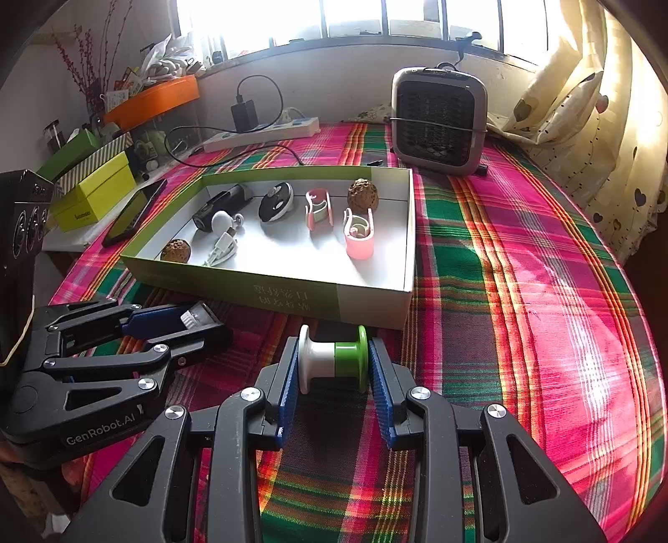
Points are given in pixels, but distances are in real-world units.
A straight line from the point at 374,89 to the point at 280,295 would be 558 millimetres long.
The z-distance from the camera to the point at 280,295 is 145 millimetres.
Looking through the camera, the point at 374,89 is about 462 millimetres away.
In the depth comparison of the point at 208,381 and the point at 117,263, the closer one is the point at 208,381.
